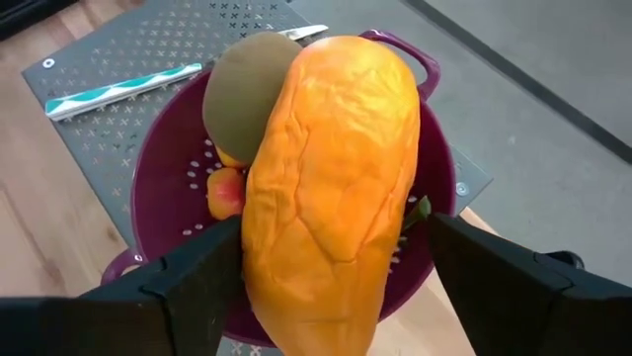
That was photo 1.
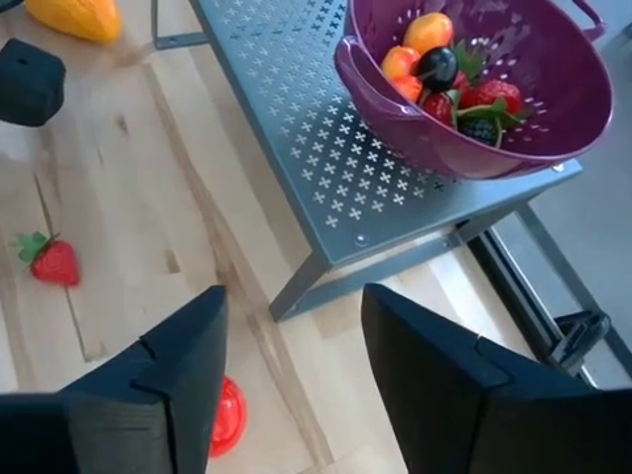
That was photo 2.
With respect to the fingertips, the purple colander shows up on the right side of the frame.
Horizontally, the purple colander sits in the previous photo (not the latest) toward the left.
